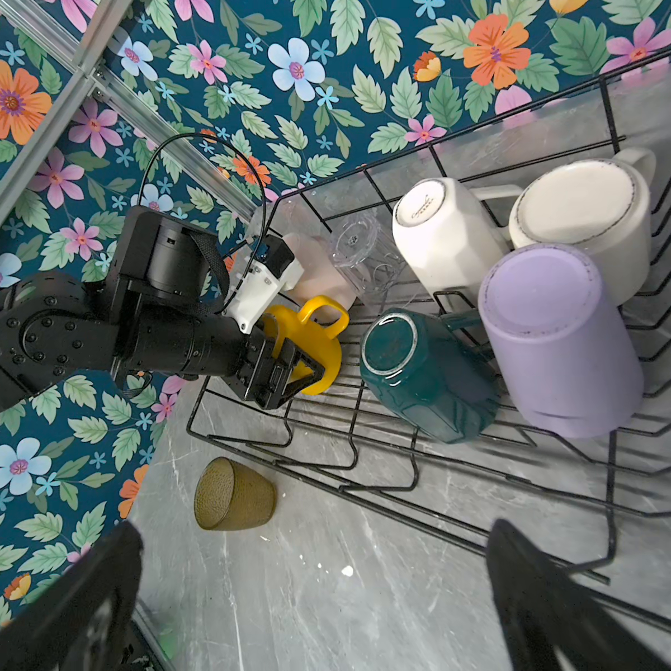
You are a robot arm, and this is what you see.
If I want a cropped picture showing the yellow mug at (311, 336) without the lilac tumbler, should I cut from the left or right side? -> Right
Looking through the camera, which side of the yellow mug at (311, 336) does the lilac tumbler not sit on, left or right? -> Left
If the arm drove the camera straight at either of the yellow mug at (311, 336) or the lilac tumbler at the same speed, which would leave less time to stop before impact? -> The lilac tumbler
